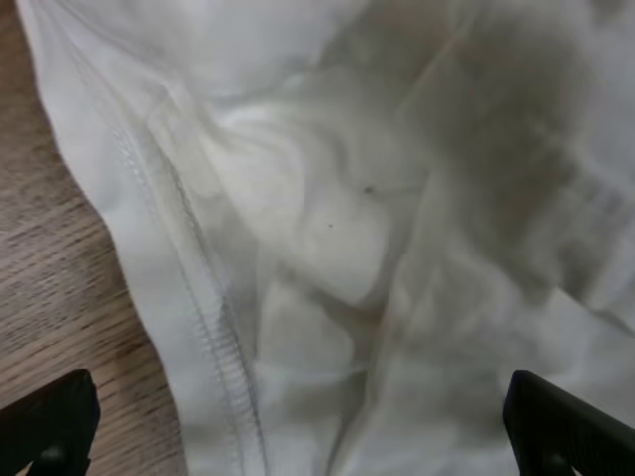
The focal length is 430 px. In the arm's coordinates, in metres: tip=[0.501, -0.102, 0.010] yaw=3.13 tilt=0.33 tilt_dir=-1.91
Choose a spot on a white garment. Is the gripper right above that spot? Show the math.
White garment: at (400, 180)
Spot straight below the gripper: (294, 355)
Error right in the picture: about 0.026 m
Error up in the picture: about 0.046 m
Picture right, in the arm's axes = (cos(yaw), sin(yaw)) = (cos(3.13), sin(3.13)) = (-1.000, 0.012)
Picture up, in the arm's axes = (-sin(yaw), cos(yaw)) = (-0.012, -1.000)
Move = error right * picture right + error up * picture up = 0.026 * (-1.000, 0.012) + 0.046 * (-0.012, -1.000) = (-0.027, -0.046) m
Goal = tip + move = (0.501, -0.102) + (-0.027, -0.046) = (0.474, -0.148) m
Distance to move = sqrt((-0.027)^2 + (-0.046)^2) = 0.053 m
Lined up (within 0.02 m)? 0.053 >= 0.02, so no
